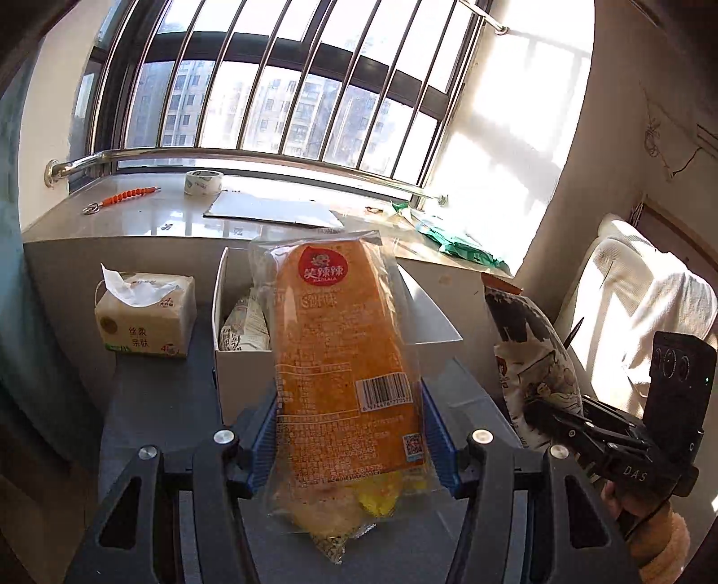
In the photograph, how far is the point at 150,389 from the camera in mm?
260

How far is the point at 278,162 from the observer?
0.704 metres

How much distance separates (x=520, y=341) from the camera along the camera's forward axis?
160 millimetres

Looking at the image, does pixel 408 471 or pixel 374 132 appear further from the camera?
pixel 374 132

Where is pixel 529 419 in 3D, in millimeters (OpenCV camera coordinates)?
(119, 73, 148)

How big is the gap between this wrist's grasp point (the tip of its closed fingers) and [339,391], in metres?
0.023

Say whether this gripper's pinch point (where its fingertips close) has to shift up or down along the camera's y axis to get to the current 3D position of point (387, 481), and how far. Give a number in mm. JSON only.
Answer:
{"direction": "down", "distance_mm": 32}

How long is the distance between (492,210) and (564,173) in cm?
28.2

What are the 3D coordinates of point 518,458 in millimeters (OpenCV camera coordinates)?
(53, 47, 68)

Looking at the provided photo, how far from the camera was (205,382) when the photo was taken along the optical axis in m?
0.304

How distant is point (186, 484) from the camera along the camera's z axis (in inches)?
2.38

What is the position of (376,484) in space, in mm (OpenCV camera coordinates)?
(9, 68, 93)

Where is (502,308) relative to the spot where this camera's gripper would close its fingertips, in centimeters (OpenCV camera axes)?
(10.0, -3.7, 3.7)

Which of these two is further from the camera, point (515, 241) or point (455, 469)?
point (515, 241)

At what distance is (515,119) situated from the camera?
611 millimetres

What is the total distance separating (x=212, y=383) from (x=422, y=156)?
100.6cm

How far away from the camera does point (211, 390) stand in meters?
0.297

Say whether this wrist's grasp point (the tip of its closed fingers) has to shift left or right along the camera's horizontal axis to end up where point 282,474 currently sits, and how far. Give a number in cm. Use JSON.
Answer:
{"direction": "left", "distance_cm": 2.8}

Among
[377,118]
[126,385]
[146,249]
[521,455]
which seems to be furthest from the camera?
[377,118]

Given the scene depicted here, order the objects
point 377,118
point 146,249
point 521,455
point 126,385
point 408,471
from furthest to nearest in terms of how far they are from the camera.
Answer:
point 377,118 > point 146,249 > point 126,385 > point 408,471 > point 521,455

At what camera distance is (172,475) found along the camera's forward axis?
59 mm

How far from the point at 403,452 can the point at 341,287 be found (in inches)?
3.25

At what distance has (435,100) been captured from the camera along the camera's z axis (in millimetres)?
767

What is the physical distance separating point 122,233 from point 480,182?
0.975m

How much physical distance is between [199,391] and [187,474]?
0.272m

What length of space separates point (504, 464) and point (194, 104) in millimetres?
912
